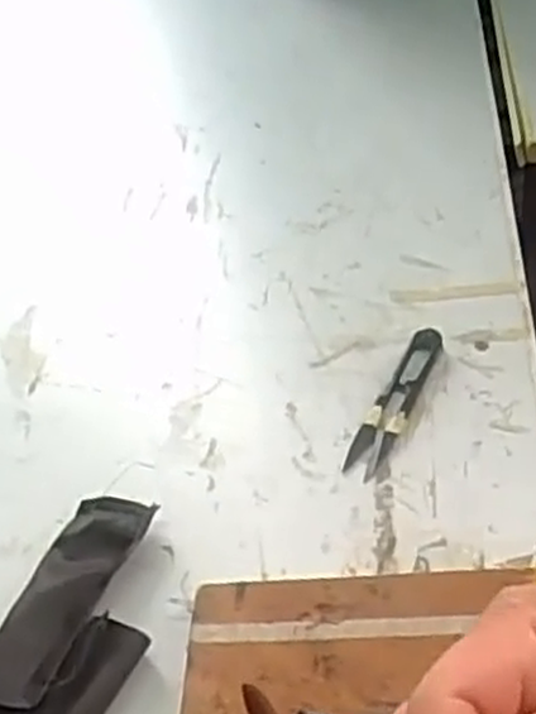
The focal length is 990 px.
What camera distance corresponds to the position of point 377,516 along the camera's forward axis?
49.9cm

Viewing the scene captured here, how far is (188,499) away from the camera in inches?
20.64

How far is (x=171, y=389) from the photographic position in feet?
1.913

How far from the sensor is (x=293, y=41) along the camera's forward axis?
83.7 cm

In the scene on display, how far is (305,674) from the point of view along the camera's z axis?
0.438 metres

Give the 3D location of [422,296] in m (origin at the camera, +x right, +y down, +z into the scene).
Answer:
(0.095, -0.036, 0.600)

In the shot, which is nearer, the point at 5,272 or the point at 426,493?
the point at 426,493

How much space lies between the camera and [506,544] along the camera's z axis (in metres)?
0.477

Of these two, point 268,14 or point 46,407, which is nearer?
point 46,407

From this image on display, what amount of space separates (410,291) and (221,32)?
1.210 feet

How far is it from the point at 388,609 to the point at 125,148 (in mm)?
421

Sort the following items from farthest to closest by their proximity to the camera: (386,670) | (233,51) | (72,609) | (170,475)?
(233,51), (170,475), (72,609), (386,670)

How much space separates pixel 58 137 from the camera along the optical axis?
76.2 cm

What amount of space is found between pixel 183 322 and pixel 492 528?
24.1 centimetres

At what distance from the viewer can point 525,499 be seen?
489 mm

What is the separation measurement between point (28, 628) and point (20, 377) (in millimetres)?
182

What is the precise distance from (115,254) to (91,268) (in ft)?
0.058

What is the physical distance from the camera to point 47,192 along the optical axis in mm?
703

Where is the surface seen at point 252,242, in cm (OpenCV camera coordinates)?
(-0.9, -7.4, 65.7)

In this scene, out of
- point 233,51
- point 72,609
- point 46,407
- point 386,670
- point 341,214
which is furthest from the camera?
point 233,51

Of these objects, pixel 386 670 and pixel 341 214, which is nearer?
pixel 386 670

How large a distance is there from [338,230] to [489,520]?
24.3 cm

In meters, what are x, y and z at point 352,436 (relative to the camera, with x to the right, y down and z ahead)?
(0.046, 0.043, 0.535)
